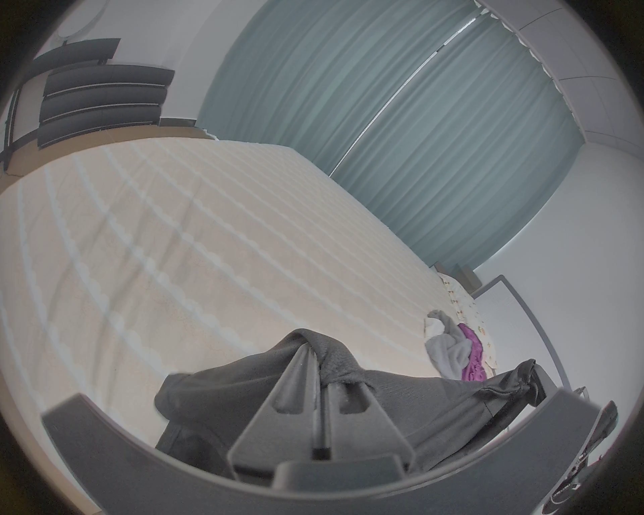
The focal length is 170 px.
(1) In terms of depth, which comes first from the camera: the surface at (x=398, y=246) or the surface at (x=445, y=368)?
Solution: surface at (x=445, y=368)
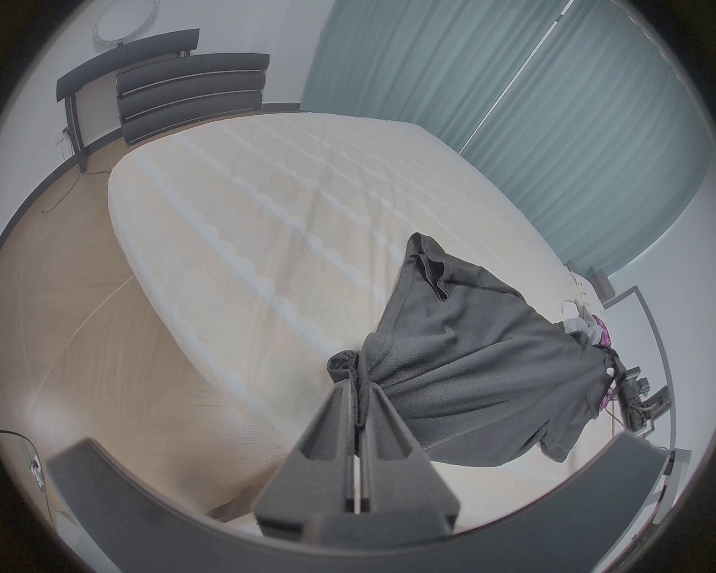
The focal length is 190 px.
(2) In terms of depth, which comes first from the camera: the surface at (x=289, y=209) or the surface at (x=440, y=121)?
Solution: surface at (x=289, y=209)
